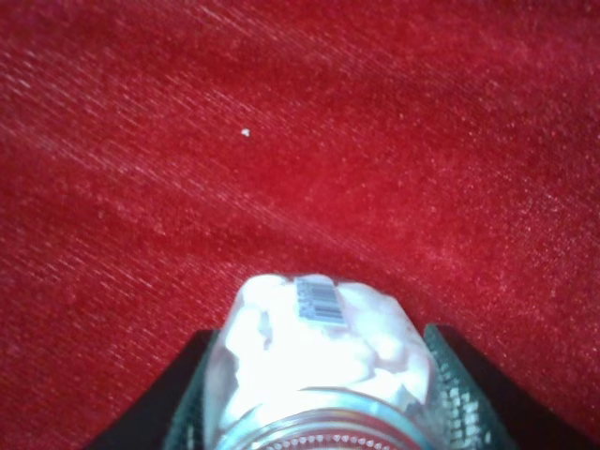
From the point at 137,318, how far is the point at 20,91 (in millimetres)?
65

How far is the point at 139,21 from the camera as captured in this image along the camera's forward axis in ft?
0.46

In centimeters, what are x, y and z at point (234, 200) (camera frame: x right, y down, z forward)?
(-1.6, -0.7, 14.2)

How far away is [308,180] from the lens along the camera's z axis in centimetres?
14.1

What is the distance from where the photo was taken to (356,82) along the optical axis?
138 mm

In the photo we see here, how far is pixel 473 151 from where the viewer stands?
0.14m

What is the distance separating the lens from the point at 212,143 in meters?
0.14

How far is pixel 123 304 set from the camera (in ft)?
0.49

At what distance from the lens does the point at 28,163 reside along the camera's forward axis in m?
0.14

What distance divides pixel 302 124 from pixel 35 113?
68 mm

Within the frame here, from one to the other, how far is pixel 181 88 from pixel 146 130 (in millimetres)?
14

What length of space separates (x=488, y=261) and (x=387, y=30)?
0.201ft

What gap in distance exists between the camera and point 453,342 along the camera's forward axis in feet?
0.36

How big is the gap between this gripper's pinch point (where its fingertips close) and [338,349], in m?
0.03

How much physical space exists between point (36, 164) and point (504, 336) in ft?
0.41

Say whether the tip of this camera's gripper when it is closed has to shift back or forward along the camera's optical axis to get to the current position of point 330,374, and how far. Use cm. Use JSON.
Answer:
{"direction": "back", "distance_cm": 3.1}

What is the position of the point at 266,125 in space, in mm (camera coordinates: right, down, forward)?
(-8, -26, 141)

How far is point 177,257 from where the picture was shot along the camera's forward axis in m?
0.15

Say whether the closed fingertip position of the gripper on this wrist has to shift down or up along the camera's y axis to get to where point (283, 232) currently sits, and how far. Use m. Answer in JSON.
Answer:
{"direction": "up", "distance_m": 0.030}

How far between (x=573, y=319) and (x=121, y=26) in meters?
0.13

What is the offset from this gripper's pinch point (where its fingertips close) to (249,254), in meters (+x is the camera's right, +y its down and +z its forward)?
(-0.017, -0.024, 0.024)

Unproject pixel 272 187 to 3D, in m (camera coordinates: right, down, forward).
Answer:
(-0.006, -0.010, 0.142)
